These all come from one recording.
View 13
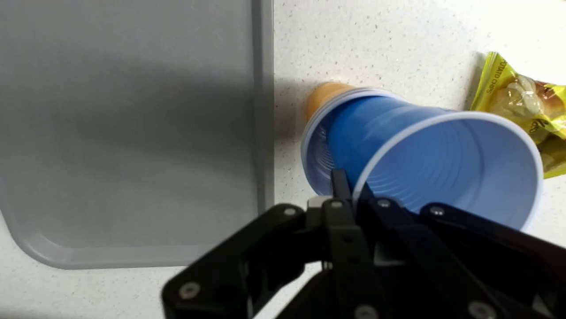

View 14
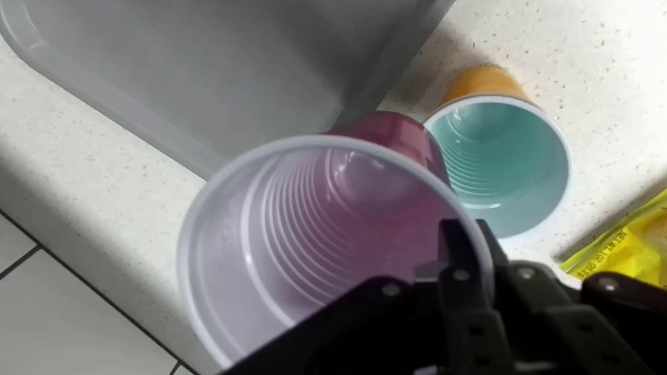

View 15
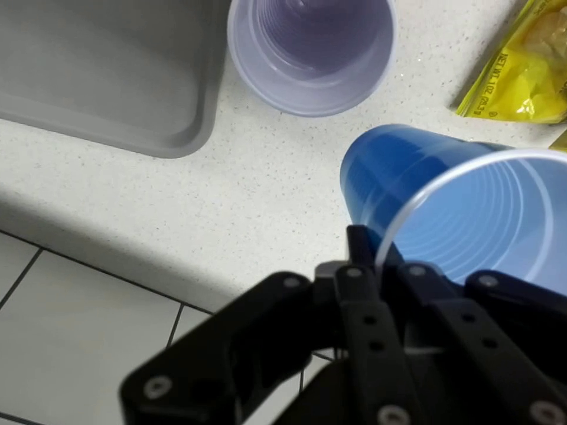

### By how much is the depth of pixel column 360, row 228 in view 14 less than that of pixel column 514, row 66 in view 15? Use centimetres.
10.1

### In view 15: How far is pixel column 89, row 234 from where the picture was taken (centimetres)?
55.6

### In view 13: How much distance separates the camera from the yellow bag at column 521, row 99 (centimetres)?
30.6

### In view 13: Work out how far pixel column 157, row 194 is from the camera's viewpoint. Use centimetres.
37.8

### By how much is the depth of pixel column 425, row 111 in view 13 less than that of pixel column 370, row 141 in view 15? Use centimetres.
7.1

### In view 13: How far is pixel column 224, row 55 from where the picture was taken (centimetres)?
31.8

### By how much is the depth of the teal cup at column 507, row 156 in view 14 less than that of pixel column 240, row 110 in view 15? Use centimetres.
6.5

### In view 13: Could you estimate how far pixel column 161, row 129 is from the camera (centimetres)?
34.6

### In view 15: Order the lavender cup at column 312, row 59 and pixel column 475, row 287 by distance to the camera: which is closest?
pixel column 475, row 287

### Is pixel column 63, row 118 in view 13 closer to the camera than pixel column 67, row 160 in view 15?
Yes

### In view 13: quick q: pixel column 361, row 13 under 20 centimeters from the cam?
No

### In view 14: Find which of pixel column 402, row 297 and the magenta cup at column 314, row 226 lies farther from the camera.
magenta cup at column 314, row 226

